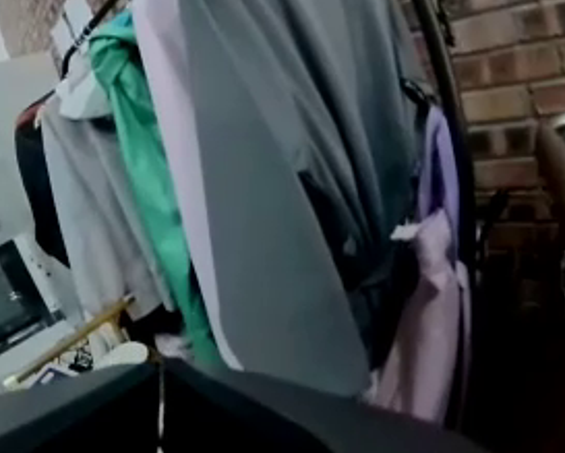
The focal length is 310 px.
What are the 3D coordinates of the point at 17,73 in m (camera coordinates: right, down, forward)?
(-1.305, -0.816, 1.086)

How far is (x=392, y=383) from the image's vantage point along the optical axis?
0.445 m

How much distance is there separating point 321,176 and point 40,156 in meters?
0.721

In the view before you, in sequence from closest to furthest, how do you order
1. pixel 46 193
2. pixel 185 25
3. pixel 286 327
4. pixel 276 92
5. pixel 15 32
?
pixel 185 25 < pixel 276 92 < pixel 286 327 < pixel 46 193 < pixel 15 32

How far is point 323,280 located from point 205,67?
0.702ft

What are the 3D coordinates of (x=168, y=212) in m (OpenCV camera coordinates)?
(-0.144, -0.018, 0.381)

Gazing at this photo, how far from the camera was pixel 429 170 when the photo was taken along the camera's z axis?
39.4 centimetres

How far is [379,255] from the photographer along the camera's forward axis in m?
0.458

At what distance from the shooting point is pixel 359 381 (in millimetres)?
336

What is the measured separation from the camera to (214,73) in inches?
9.54

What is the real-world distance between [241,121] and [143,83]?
20.3 cm

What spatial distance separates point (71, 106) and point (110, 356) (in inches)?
25.06

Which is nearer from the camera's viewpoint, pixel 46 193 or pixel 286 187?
pixel 286 187

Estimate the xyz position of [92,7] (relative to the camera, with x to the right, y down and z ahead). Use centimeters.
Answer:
(-67.0, -87.3, 87.8)

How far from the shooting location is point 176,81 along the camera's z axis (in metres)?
0.275

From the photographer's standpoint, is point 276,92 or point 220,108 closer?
point 220,108

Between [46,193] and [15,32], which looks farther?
[15,32]

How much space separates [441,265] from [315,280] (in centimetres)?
15.5

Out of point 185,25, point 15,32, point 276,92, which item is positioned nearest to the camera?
point 185,25

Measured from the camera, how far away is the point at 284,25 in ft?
0.966

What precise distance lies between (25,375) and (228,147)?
70.0 centimetres

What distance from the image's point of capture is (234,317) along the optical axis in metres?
0.323

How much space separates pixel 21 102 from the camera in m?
1.133
